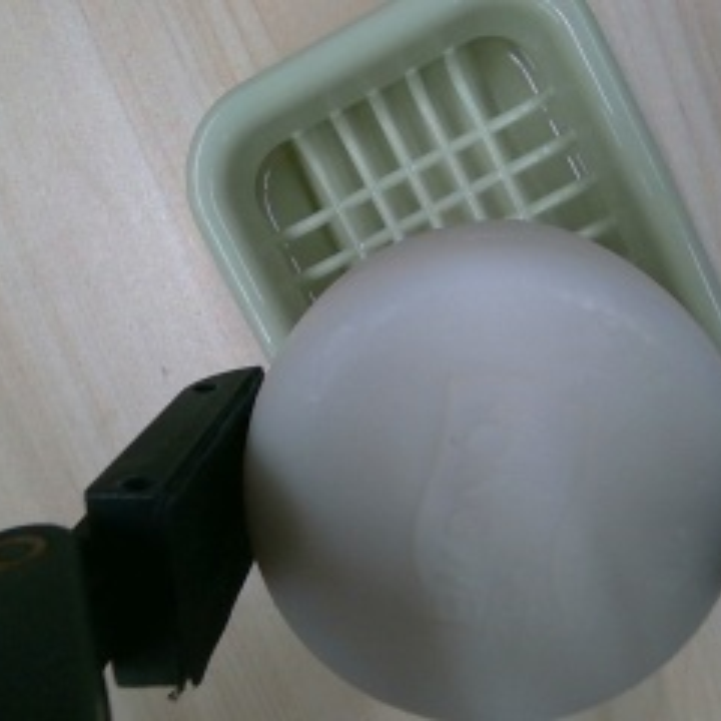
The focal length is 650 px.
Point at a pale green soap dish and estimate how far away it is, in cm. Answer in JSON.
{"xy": [452, 118], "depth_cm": 13.7}
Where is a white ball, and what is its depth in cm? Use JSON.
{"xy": [500, 458], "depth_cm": 7.1}
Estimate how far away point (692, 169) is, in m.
0.151
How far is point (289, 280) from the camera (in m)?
0.132
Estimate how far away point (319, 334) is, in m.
0.074
